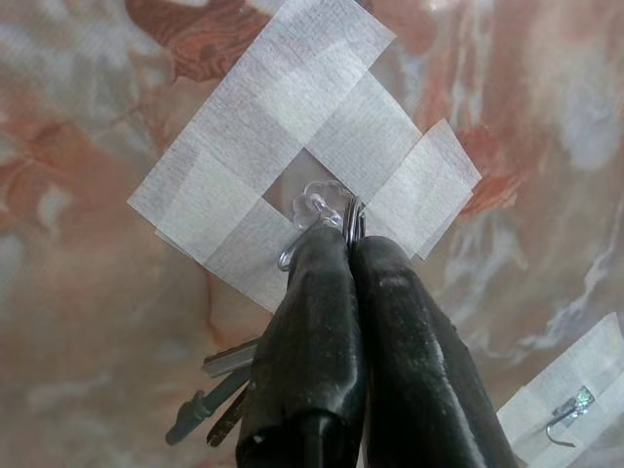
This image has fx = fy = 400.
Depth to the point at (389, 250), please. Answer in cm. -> About 8.5 centimeters
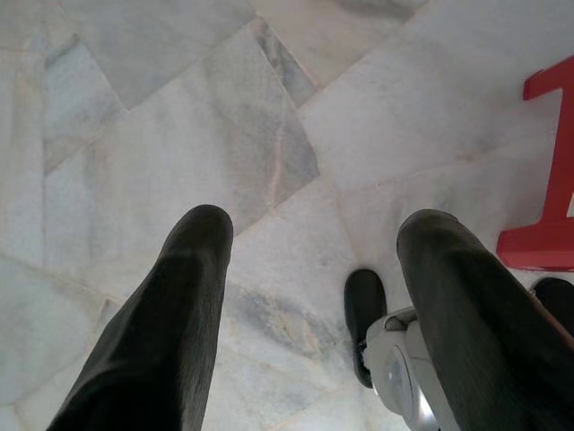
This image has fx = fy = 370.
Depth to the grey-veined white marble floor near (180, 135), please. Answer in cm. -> About 71.3 centimeters
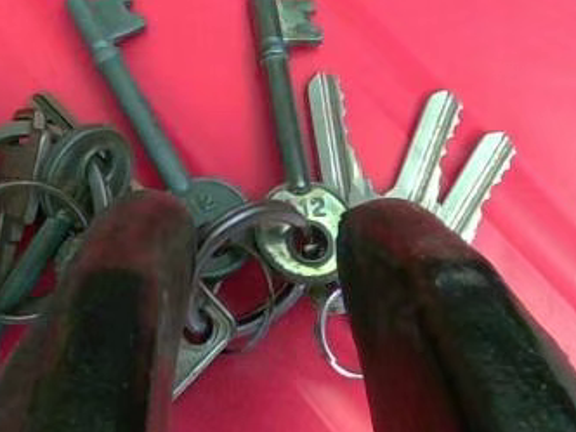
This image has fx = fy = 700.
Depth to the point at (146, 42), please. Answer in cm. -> About 14.2 centimeters
